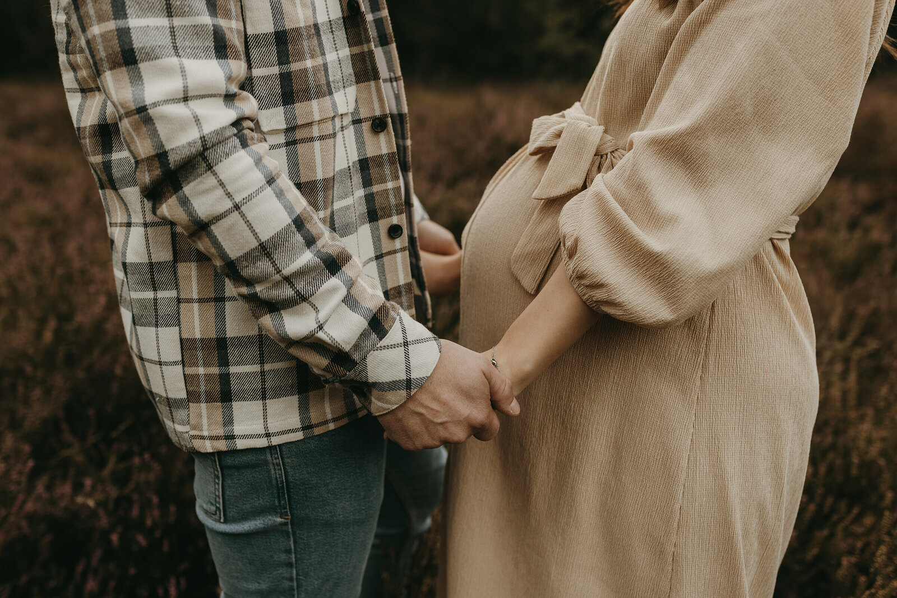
- the shirt cuff observed depth: 95 cm.
